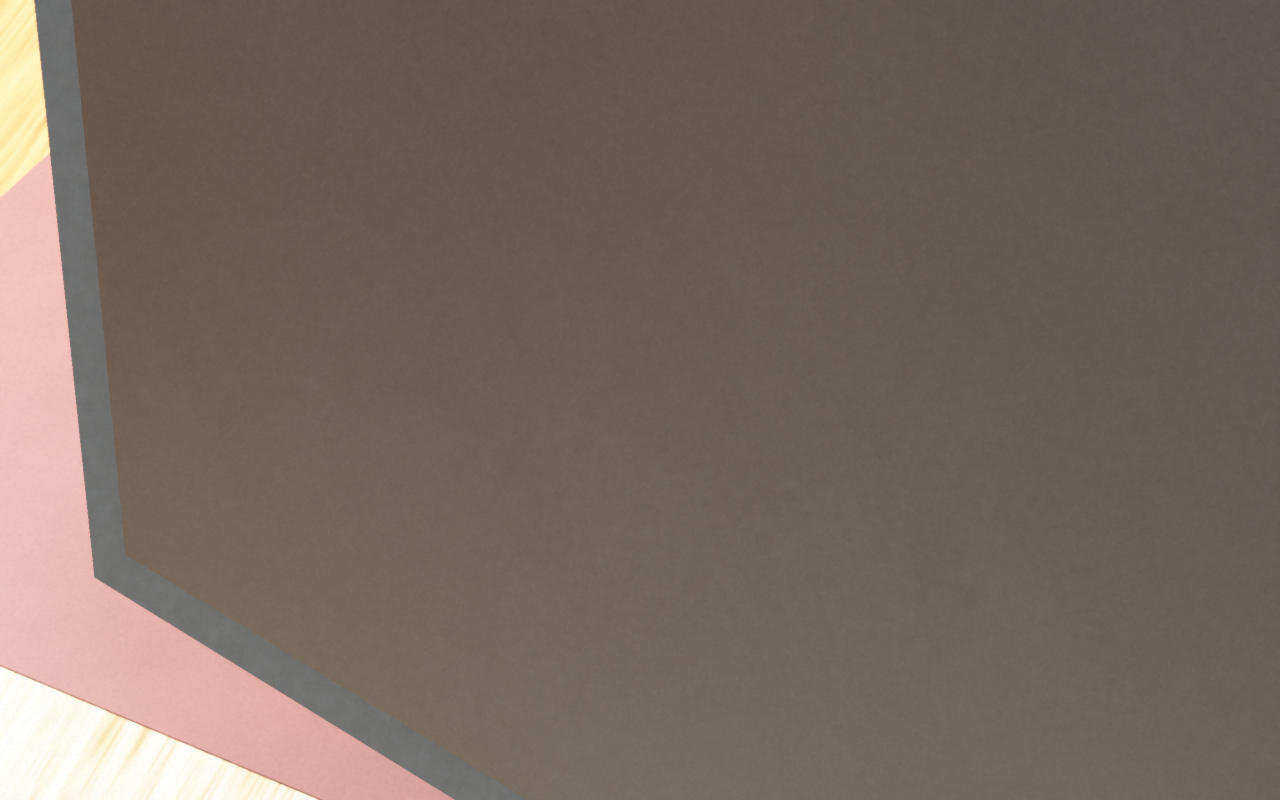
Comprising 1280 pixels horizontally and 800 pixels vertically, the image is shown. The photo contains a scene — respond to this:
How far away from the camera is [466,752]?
2.184ft

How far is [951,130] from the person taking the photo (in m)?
0.519

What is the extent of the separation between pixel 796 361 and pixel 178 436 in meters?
0.147

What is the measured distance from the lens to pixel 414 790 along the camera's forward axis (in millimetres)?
850

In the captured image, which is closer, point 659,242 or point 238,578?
point 659,242

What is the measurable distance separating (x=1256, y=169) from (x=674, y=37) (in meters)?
0.090

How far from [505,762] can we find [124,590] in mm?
87

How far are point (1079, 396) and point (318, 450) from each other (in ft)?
0.525

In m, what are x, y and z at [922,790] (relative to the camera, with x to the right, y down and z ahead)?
(0.040, 0.055, 0.592)

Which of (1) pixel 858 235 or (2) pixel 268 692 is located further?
(2) pixel 268 692

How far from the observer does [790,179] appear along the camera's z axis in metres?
0.544

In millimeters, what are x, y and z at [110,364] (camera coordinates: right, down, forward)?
(-85, -6, 676)

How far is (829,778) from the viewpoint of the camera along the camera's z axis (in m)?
0.605

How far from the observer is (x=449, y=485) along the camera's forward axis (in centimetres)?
63.1

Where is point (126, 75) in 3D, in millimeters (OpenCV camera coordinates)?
(-77, -49, 631)

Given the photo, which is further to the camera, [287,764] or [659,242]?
[287,764]

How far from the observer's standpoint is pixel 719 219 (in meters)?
0.557

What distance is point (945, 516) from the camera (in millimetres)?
558

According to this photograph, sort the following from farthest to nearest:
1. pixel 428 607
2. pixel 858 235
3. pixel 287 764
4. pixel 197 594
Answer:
1. pixel 287 764
2. pixel 197 594
3. pixel 428 607
4. pixel 858 235

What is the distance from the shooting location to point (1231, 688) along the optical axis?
53.8 cm

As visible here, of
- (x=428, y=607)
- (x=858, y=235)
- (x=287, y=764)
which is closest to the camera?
(x=858, y=235)

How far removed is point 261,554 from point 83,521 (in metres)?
0.243

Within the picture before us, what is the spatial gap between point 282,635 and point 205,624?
21 millimetres
